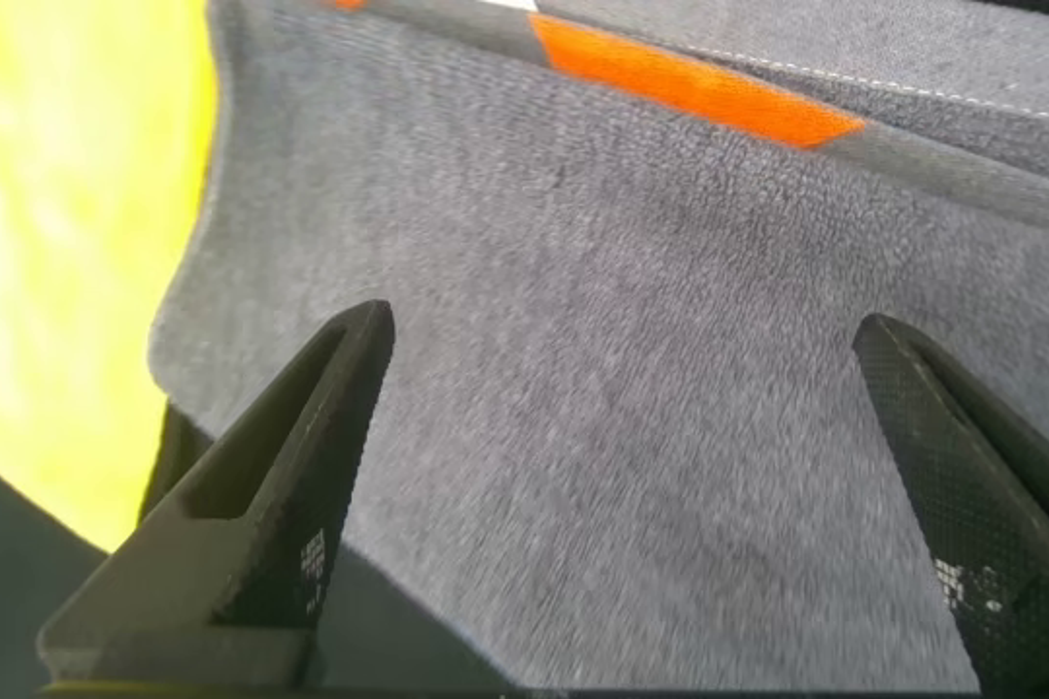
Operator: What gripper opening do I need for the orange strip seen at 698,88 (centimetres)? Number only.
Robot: 1.2
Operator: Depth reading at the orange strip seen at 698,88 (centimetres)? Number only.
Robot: 15.9
